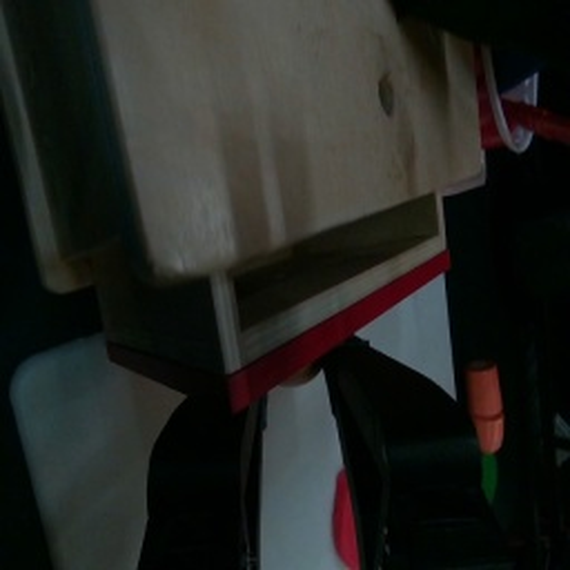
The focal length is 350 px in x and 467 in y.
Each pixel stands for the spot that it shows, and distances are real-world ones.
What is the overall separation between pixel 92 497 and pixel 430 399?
0.127m

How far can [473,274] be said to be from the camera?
15.32 inches

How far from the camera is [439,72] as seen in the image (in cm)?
11.9

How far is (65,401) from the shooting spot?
129mm

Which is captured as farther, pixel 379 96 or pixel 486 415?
pixel 486 415

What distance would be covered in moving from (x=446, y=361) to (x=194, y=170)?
1.084 ft

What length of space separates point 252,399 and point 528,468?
0.600 metres

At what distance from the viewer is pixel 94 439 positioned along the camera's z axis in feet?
0.441

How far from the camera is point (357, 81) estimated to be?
0.092 meters

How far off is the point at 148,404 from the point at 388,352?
18.4 centimetres

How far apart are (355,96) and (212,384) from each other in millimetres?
65

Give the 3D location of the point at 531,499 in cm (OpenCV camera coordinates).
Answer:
(36.9, 23.8, 52.0)

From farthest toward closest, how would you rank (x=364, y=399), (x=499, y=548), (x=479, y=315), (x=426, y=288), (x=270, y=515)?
(x=479, y=315), (x=426, y=288), (x=270, y=515), (x=364, y=399), (x=499, y=548)

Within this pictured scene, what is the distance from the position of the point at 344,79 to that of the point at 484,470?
1.283ft

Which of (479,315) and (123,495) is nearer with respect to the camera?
(123,495)

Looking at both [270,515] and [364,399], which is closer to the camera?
[364,399]

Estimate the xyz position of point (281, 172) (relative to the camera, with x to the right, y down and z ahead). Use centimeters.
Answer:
(-0.1, -1.9, 7.6)

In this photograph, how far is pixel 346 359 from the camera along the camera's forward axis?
10.8 centimetres

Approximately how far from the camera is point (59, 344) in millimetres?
129

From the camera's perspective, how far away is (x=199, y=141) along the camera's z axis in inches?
2.52

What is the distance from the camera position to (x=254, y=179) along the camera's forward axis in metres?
0.071

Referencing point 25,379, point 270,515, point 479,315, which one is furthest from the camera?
point 479,315

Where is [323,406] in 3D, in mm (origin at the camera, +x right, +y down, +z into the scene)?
(23, 55, 220)
